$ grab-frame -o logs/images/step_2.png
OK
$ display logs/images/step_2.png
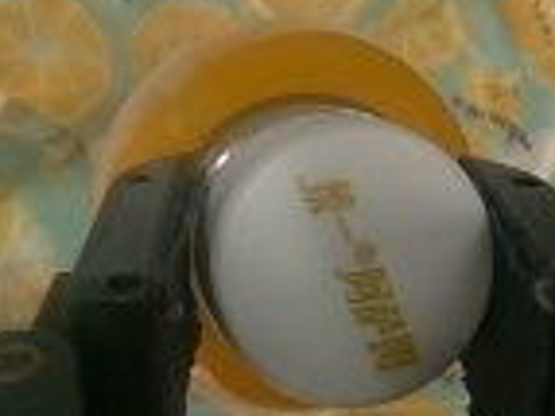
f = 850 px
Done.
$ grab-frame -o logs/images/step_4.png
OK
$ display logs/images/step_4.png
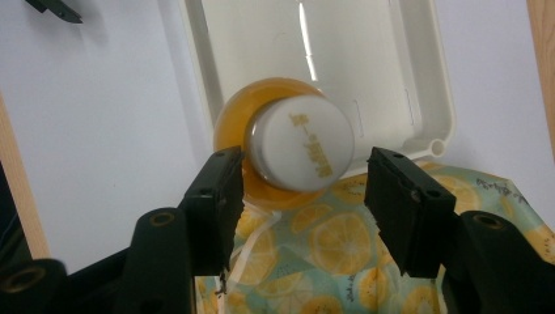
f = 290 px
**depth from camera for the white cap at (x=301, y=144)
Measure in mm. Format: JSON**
{"value_mm": 101}

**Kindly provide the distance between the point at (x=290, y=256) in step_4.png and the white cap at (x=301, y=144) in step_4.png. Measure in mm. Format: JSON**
{"value_mm": 116}

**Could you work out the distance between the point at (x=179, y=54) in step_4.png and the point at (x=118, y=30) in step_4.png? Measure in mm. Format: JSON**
{"value_mm": 50}

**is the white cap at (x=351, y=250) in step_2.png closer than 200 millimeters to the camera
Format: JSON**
{"value": true}

